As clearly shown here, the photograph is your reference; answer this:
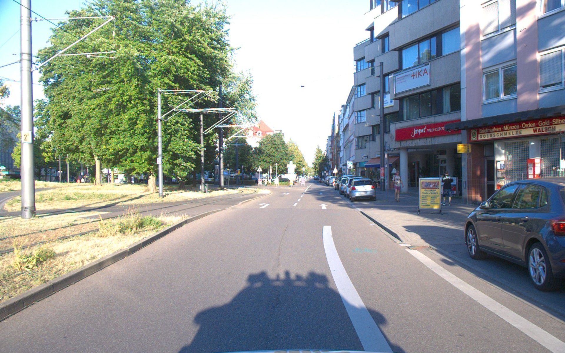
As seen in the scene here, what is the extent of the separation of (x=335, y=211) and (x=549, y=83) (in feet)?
34.1

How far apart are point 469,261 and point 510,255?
1.34 meters

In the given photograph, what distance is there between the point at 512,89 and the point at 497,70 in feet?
8.96

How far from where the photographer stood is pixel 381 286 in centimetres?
677

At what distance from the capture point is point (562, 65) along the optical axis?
62.3 ft

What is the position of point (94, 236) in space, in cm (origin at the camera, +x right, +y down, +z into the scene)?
(-501, 155, 1234)

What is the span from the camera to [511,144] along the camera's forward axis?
72.7 feet

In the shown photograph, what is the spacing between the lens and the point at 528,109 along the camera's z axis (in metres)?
20.4

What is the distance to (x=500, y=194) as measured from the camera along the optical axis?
8.16 metres

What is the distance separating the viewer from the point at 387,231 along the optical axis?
45.5 feet

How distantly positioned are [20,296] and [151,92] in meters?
30.0

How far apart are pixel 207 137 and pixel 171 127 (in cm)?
1195

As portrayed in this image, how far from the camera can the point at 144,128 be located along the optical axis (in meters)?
35.2

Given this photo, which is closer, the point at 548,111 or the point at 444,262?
the point at 444,262

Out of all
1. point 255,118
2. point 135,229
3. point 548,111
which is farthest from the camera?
point 255,118

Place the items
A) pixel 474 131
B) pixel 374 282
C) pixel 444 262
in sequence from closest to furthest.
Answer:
pixel 374 282 → pixel 444 262 → pixel 474 131

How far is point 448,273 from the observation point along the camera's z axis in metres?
7.75

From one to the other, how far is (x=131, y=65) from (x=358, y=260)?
88.4 ft

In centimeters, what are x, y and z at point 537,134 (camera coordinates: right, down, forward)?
(1044, -155, 1982)

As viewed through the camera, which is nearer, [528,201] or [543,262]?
[543,262]

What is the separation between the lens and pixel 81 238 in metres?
11.8

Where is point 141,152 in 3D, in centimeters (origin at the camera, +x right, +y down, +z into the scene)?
(-1130, -158, 3679)

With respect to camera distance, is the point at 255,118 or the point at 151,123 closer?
the point at 151,123
